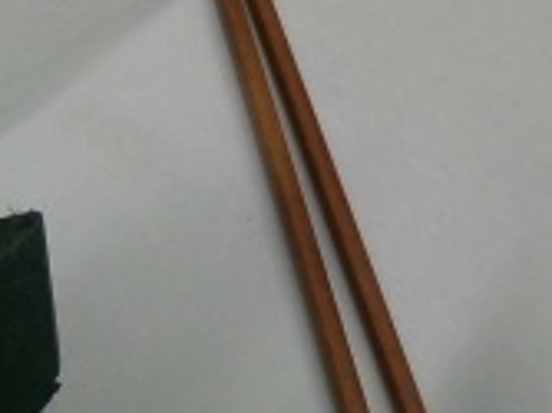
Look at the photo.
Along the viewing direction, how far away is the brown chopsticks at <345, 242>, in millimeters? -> 171 mm
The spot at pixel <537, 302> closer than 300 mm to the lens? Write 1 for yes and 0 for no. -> 1
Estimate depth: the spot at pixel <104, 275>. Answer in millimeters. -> 166 mm
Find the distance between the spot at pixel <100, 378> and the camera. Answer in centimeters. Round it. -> 15 cm
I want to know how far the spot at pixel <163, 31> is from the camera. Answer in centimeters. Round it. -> 22 cm
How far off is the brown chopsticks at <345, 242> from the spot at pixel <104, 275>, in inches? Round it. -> 2 in
